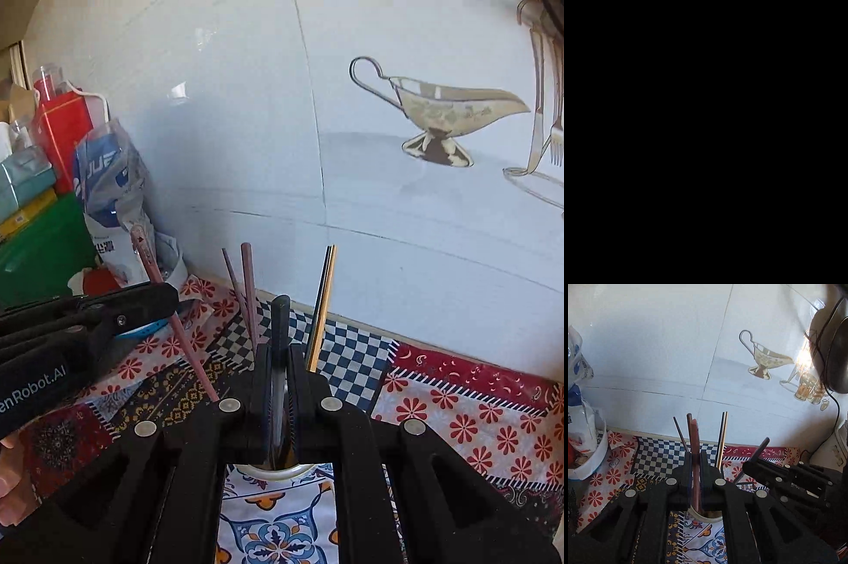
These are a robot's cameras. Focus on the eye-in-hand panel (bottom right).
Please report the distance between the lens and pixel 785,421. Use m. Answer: 0.33m
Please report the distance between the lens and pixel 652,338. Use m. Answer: 0.17m
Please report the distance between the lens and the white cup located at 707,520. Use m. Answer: 0.18m
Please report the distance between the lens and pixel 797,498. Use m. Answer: 0.08m
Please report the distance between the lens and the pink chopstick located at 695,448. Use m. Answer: 0.11m
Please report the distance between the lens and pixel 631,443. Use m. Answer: 0.33m
